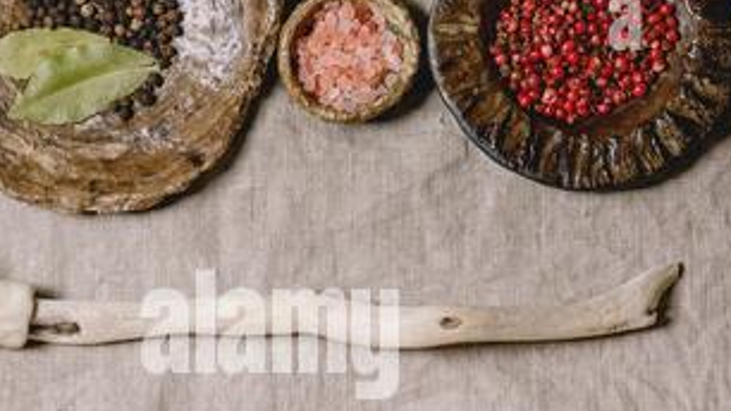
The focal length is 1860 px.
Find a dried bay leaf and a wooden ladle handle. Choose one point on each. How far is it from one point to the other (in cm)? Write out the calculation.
Dried bay leaf: at (82, 82), depth ≈ 68.8 cm
Wooden ladle handle: at (369, 328), depth ≈ 68.9 cm
Offset across the image ≈ 13.9 cm
Depth offset = 68.9 - 68.8 = 0.1 cm
Straight-line distance = √(offset across the image² + depth offset²) = √(13.9² + 0.1²) = 13.9 cm
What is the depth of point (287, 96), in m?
0.69
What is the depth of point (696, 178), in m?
0.70
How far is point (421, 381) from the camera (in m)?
0.70
